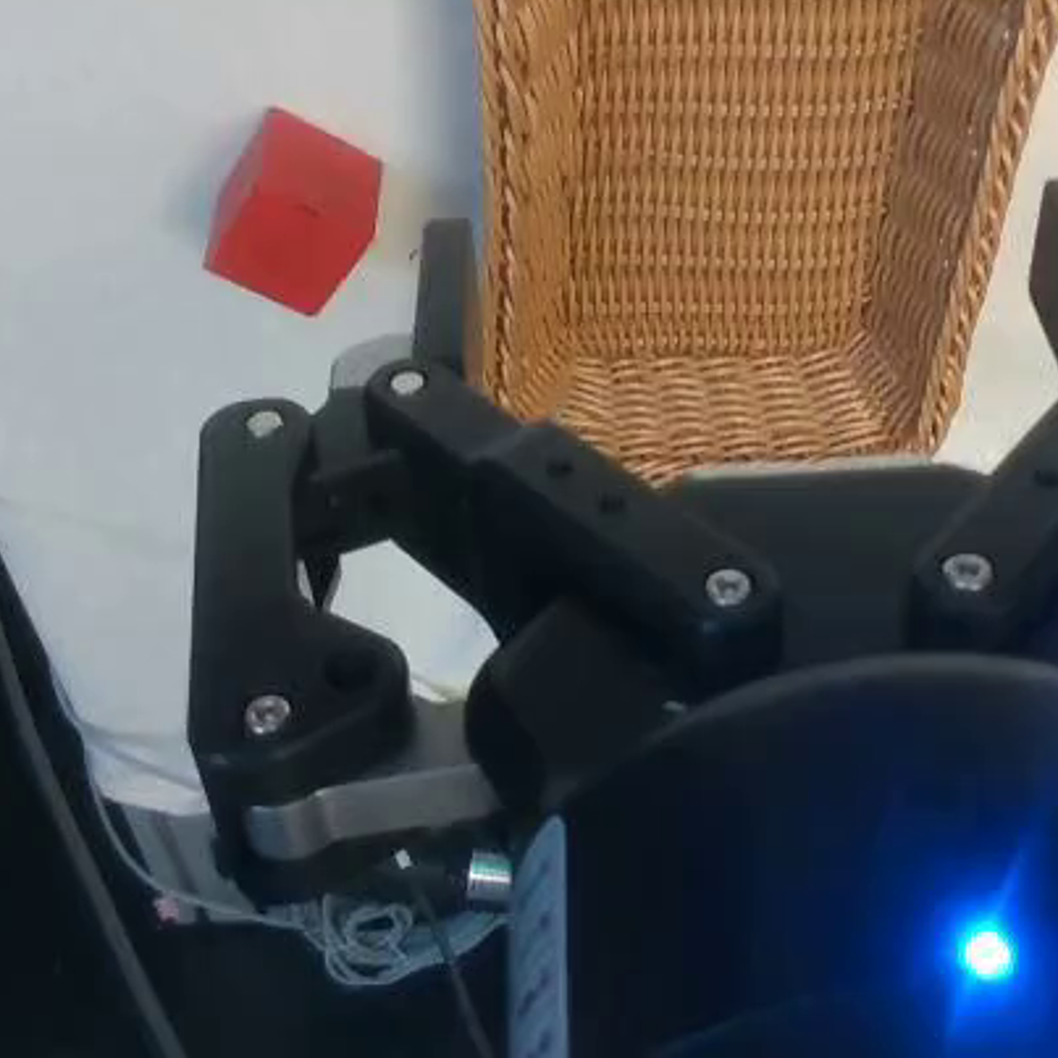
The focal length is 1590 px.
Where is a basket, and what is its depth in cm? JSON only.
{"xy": [770, 14], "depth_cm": 57.7}
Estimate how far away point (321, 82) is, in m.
0.61
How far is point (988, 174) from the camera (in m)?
0.57
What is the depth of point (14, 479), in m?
0.77
